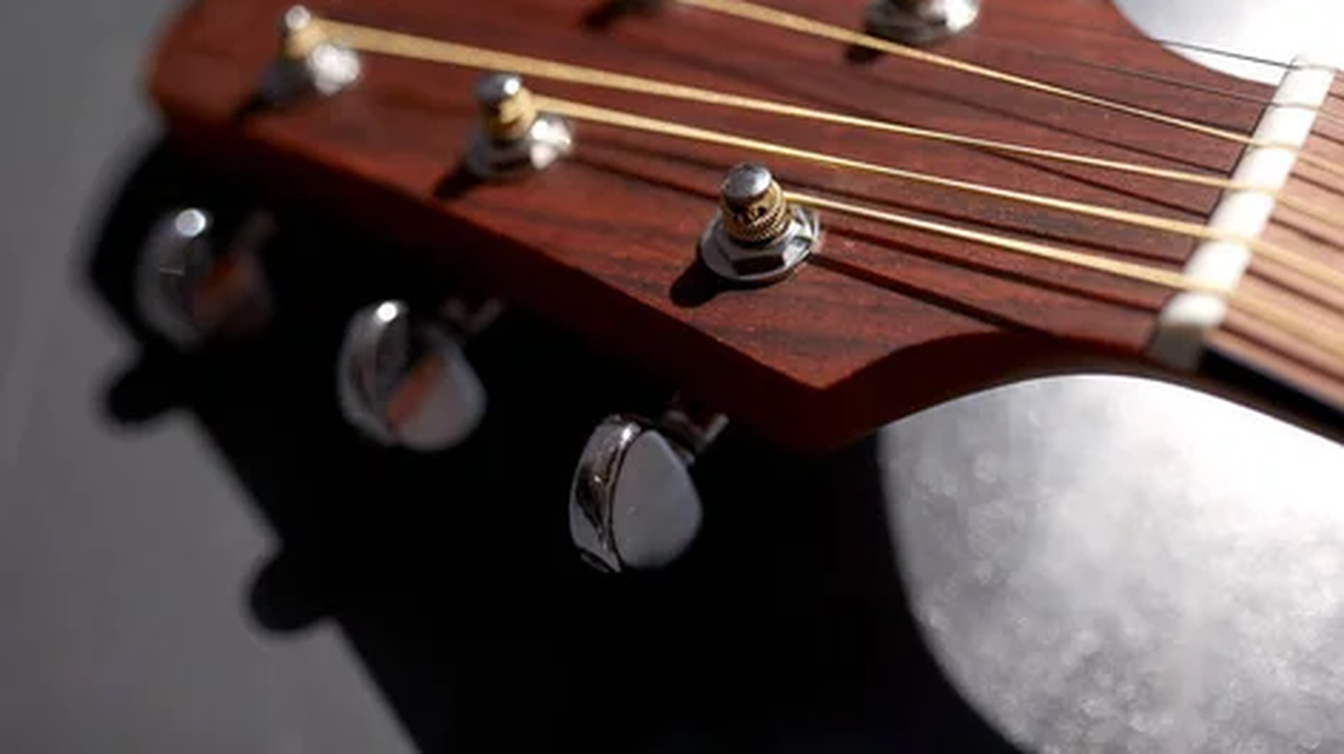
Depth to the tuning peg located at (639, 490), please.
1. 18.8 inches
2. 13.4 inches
2
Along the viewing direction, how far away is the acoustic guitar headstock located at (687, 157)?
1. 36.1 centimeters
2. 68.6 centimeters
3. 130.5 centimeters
1
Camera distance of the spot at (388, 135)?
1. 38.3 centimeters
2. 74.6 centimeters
1
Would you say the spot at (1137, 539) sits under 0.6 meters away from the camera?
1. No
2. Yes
2
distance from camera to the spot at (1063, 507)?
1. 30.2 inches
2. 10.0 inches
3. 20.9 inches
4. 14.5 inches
4
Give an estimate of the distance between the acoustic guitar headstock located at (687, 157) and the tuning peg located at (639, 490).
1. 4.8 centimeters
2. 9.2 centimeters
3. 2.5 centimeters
1
